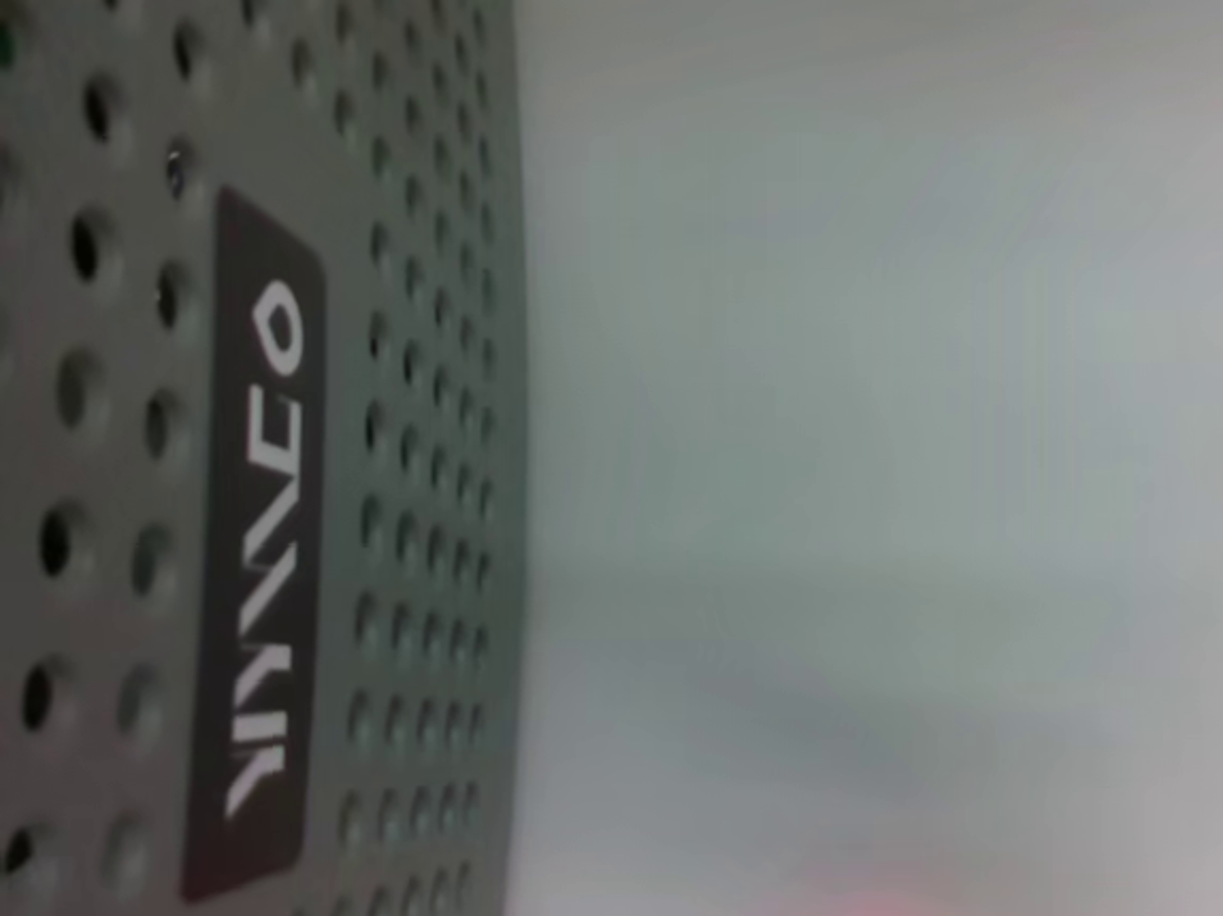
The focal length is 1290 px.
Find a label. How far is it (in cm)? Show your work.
Pixel: (263, 542)
Endpoints: (243, 883), (276, 224)
Span in pixels = sqrt((276 - 243)^2 + (883 - 224)^2) = 660 px
Real span ≈ 5.8 cm
Distance from the camera = focal length * real span / span in pixels = 1290 * 5.8 / 660 = 11.3 cm
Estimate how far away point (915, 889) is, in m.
0.20
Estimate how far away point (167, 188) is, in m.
0.10
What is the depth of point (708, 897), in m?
0.20
